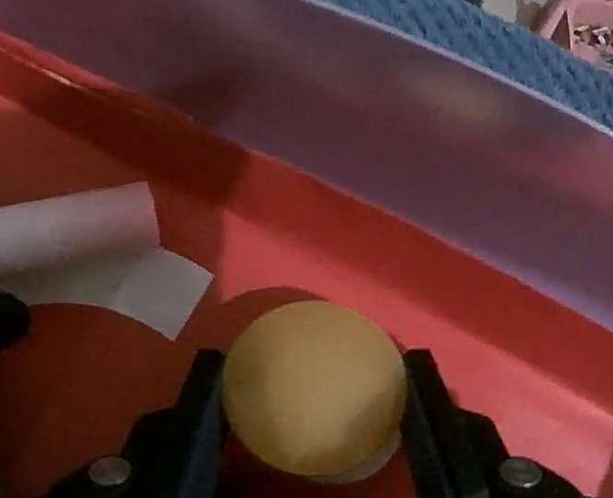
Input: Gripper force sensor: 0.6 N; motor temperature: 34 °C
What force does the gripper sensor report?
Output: 0.6 N
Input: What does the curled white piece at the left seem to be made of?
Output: It seems to be made of paper or a similar thin sheet.
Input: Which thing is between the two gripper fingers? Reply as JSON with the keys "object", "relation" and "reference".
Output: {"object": "round yellowish object", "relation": "between", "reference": "black gripper fingers"}
Input: Find the depth of the tray @ (496, 173). [meters] Roughly is fine. Return JSON.
Output: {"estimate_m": 0.10}
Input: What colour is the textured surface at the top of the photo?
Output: Blue
Input: Estimate, in the real 3D scene, the distance from the spot at pixel (565, 123) to the spot at pixel (358, 245). [meters] Roughly is fine. Return JSON.
Output: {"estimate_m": 0.06}
Input: the depth at the spot at pixel (320, 325) (meters)? Roughly is fine. Return JSON.
Output: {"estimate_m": 0.12}
